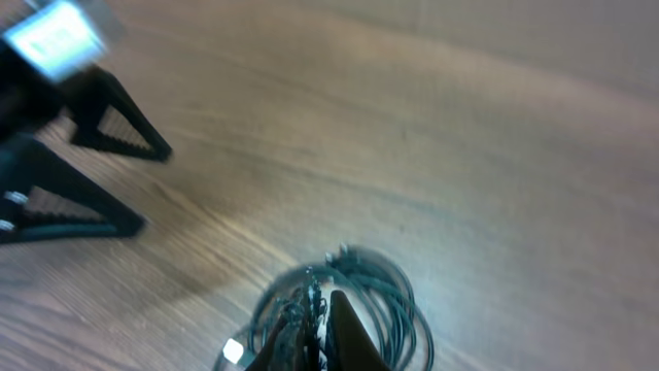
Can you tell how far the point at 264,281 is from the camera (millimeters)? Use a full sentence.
The distance between the lens and the point at 264,281 is 343 mm.
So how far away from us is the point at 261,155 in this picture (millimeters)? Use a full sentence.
The camera sees the point at 261,155 at a depth of 417 mm.
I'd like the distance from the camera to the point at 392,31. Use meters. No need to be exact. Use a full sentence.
The point at 392,31 sits 0.50 m from the camera.
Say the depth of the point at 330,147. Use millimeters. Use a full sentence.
Measured from the camera, the point at 330,147 is 413 mm away.
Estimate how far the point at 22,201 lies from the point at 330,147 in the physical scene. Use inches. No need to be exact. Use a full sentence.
Between the point at 330,147 and the point at 22,201, the distance is 12 in.
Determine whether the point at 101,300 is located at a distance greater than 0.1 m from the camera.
yes
